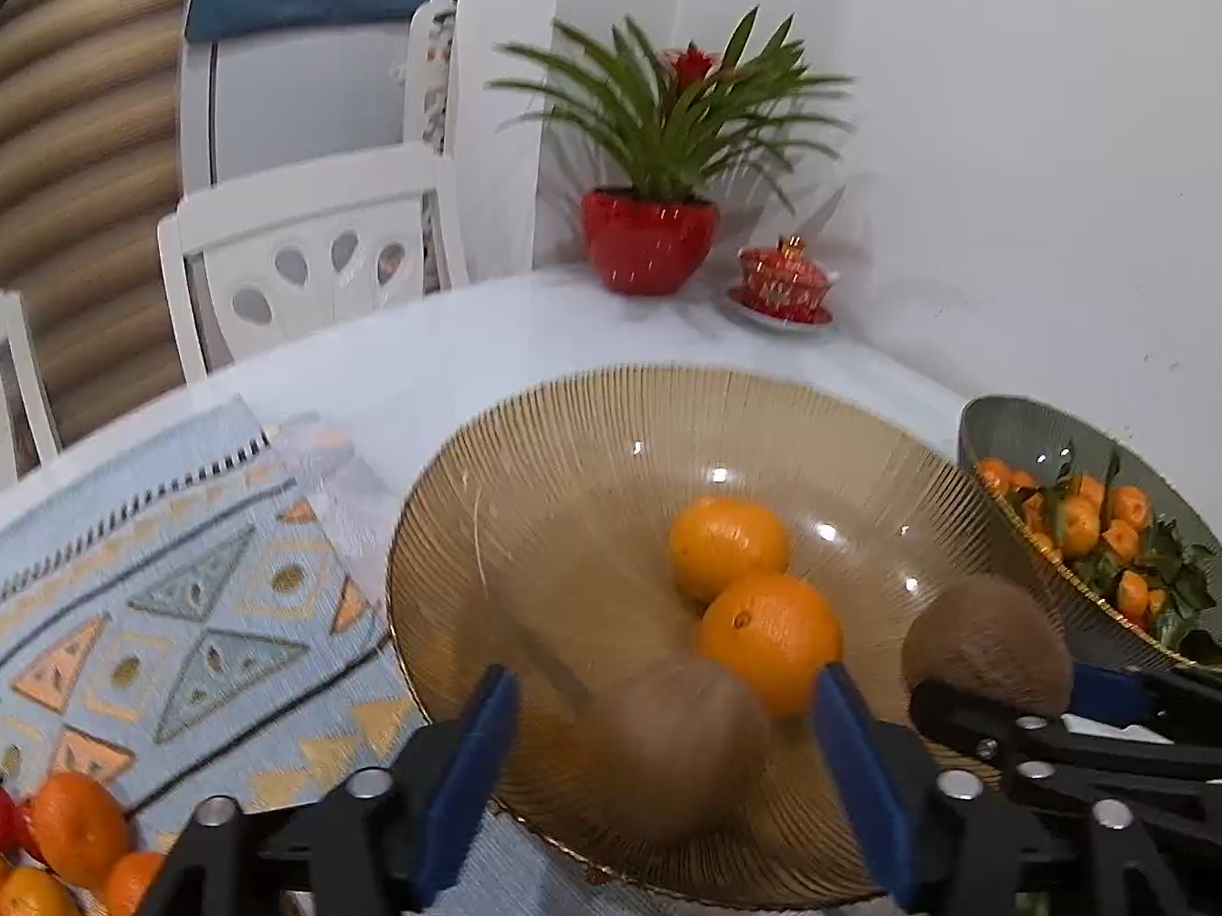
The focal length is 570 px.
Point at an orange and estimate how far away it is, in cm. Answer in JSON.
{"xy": [719, 539], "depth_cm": 24.7}
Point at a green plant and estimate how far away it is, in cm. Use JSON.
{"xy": [679, 119], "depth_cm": 43.8}
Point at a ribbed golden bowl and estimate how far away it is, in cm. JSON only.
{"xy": [526, 560], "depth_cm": 25.2}
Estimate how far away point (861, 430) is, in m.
0.296
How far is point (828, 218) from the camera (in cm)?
54.5
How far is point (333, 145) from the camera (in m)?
0.712
